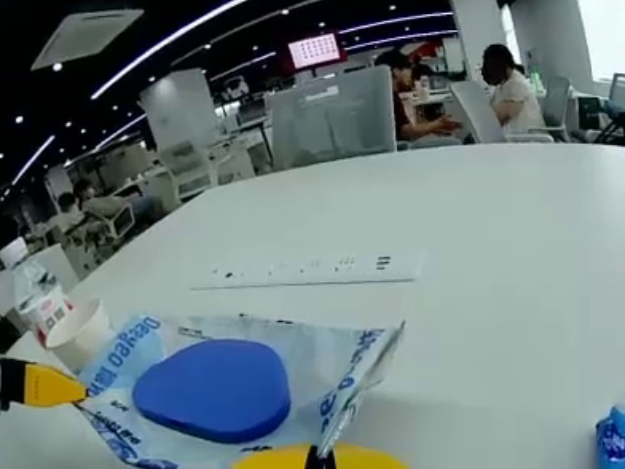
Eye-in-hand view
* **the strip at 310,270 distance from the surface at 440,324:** 0.178 metres.
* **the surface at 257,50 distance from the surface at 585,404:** 6.284 metres.
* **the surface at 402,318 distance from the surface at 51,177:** 6.459 metres.
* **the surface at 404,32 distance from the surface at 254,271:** 6.100 metres.
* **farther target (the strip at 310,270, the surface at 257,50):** The surface at 257,50.
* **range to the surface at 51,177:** 4.589 metres.
